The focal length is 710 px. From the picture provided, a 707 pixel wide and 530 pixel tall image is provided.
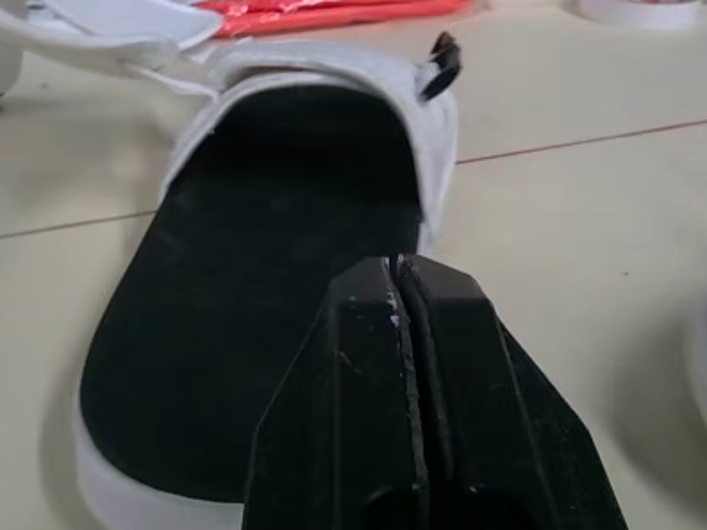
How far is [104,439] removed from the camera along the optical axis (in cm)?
13.9

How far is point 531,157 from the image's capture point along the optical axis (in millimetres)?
291

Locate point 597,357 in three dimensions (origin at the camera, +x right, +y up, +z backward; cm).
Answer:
(6.6, -2.5, -19.1)

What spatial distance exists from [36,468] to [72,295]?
6.6cm

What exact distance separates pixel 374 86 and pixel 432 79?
21 millimetres

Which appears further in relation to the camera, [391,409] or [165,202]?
[165,202]

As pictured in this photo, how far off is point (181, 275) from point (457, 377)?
132 mm

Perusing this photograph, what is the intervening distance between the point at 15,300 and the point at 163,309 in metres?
0.066

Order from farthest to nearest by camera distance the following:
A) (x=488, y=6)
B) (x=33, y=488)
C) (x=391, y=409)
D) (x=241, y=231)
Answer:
1. (x=488, y=6)
2. (x=241, y=231)
3. (x=33, y=488)
4. (x=391, y=409)

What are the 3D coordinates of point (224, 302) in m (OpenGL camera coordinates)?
(-0.033, -0.009, -0.178)

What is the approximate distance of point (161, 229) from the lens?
0.202m

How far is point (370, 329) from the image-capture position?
0.071 m

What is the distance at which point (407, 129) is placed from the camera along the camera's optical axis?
0.672ft

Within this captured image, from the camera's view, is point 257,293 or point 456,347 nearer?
point 456,347

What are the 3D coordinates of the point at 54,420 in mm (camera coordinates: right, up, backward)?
(-74, -39, -173)

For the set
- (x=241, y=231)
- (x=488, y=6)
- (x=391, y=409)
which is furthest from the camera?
(x=488, y=6)

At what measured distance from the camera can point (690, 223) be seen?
0.253m

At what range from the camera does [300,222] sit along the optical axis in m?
0.209

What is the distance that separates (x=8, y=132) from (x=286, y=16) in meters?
0.207

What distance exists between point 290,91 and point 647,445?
0.142 meters

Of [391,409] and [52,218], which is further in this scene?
[52,218]

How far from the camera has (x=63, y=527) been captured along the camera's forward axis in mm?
149

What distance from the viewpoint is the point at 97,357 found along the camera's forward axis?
0.517 feet
